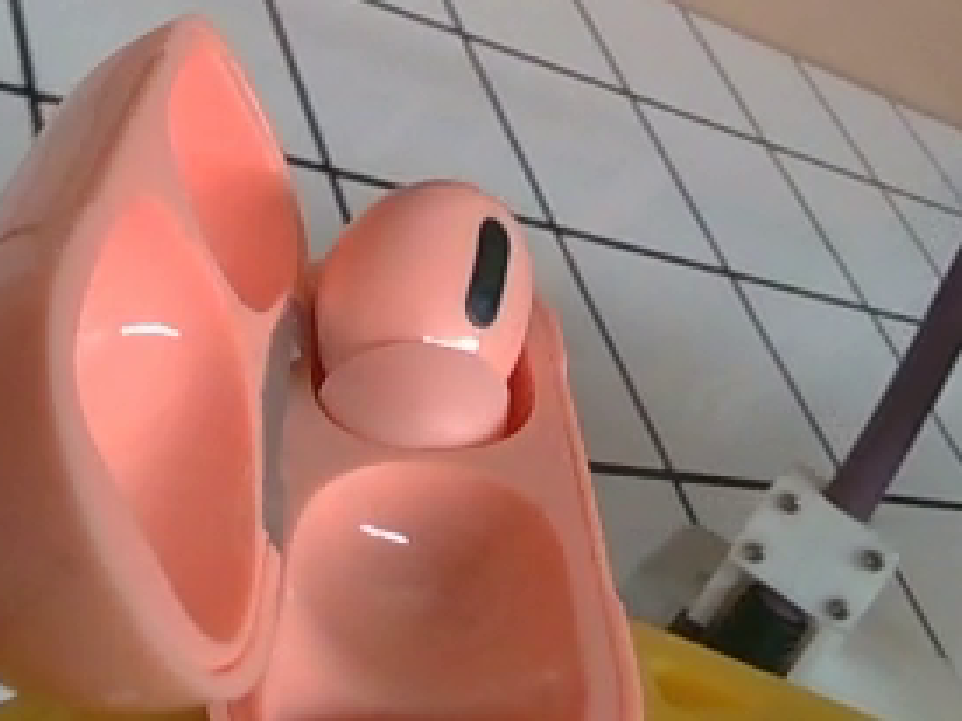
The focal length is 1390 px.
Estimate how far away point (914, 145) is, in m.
0.81
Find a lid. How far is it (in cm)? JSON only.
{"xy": [68, 414], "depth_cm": 6.1}
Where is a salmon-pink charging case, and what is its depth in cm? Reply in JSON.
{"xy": [411, 670], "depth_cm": 7.4}
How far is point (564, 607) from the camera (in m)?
0.07
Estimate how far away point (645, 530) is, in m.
0.40
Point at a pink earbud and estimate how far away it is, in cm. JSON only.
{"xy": [425, 281], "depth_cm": 9.1}
